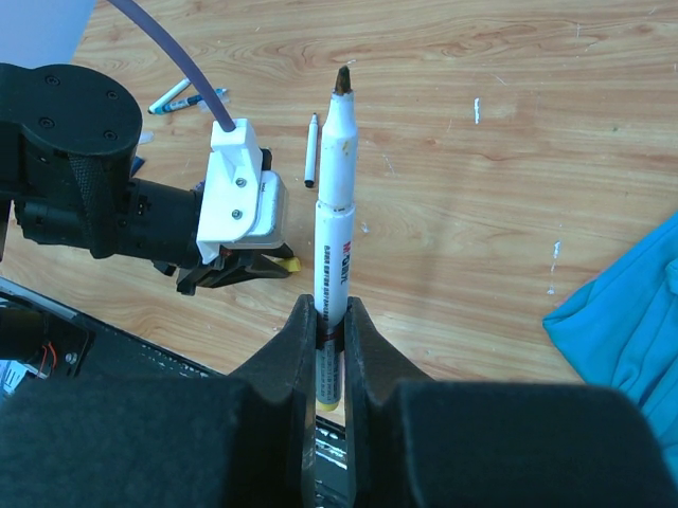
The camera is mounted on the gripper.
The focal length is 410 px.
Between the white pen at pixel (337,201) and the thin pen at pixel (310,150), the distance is 13.3 inches.
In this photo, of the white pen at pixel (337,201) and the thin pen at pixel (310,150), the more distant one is the thin pen.
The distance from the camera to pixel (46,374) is 19.9 inches.
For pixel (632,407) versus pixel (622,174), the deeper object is pixel (622,174).
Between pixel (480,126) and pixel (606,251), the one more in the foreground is pixel (606,251).
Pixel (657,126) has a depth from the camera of 11.8 inches.
